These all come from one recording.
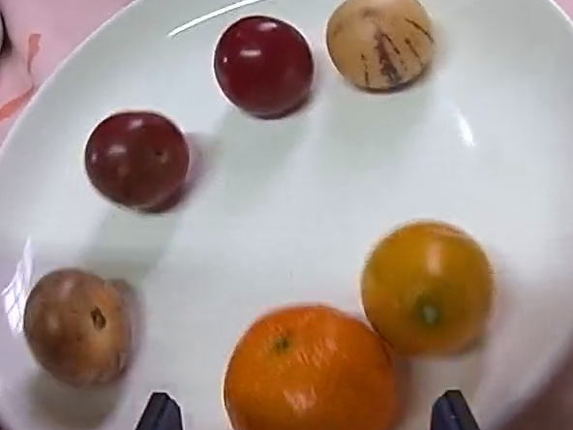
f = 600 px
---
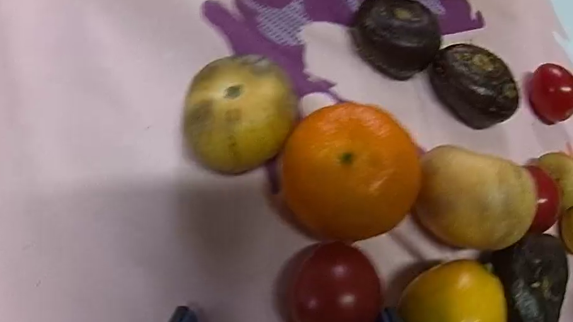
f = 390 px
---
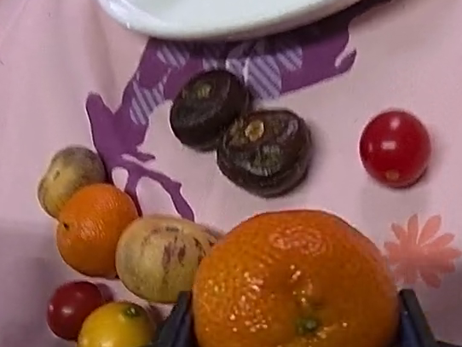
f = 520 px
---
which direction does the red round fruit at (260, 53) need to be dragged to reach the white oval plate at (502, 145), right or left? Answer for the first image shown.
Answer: Right.
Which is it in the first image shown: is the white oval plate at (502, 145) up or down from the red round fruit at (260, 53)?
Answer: Down.
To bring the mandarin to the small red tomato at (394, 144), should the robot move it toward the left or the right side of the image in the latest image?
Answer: Right.
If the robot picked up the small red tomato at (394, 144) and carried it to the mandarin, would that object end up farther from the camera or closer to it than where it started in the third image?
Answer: Closer.
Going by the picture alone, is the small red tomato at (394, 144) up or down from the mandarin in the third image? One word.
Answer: Up.
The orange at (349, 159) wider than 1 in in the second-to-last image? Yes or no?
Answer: Yes.
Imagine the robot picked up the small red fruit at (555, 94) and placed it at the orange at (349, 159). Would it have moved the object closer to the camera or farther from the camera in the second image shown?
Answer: Closer.
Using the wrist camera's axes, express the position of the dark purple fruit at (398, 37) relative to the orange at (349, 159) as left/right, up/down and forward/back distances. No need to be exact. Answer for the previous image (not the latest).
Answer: 1 in to the right / 2 in up / 1 in forward.
